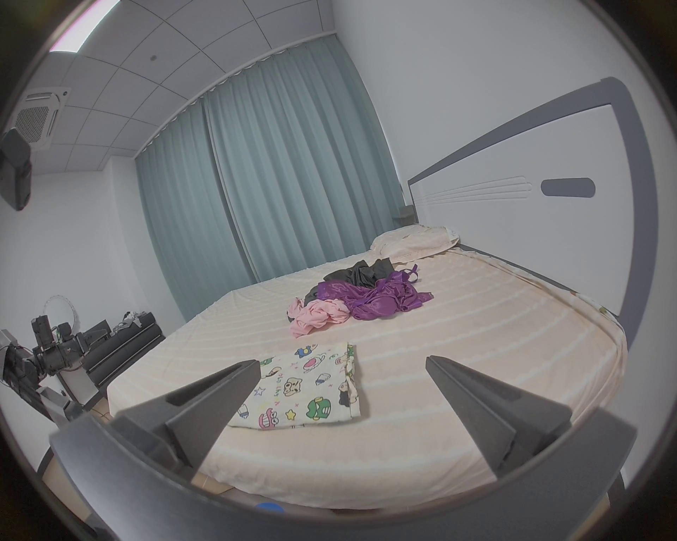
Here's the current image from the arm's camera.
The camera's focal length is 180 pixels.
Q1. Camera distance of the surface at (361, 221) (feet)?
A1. about 5.8 feet

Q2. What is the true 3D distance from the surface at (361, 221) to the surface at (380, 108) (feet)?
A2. about 3.5 feet

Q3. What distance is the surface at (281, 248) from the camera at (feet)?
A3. about 6.0 feet

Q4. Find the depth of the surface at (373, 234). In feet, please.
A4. about 5.9 feet

